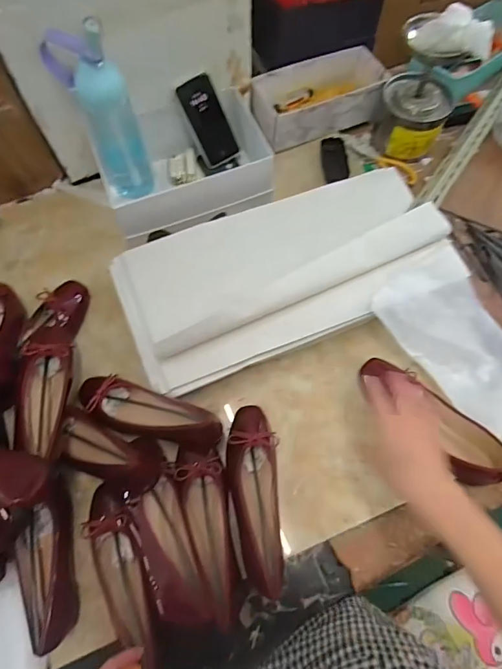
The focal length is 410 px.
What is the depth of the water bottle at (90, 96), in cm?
70.8
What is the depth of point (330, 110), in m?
0.807
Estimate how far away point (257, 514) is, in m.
0.558
